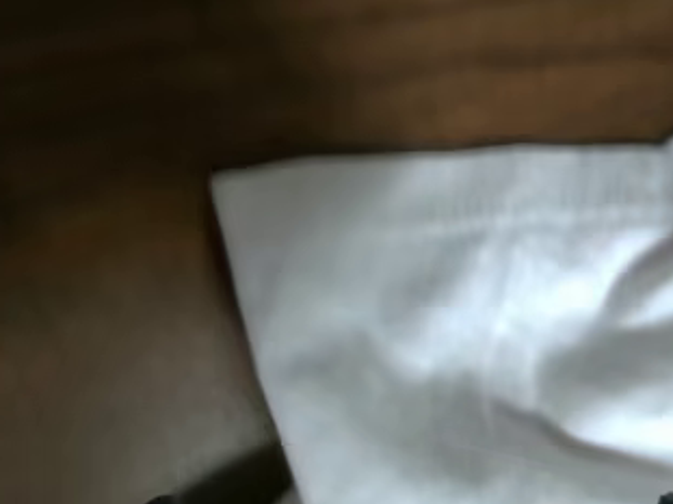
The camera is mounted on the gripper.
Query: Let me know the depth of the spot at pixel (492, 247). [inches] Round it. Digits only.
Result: 7
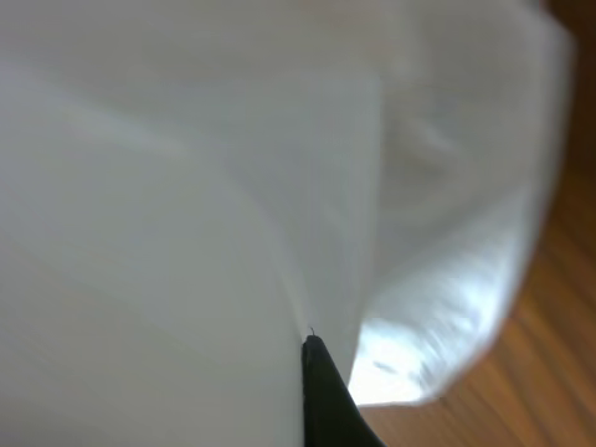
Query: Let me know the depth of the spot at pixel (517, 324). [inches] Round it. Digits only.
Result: 7
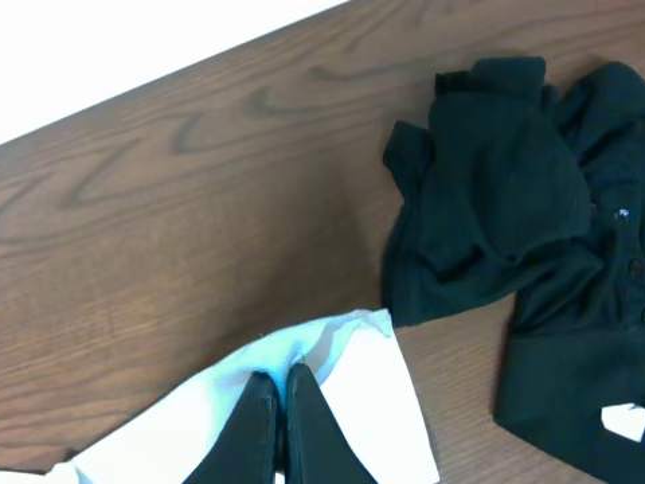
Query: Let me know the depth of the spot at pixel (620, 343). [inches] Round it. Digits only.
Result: 14
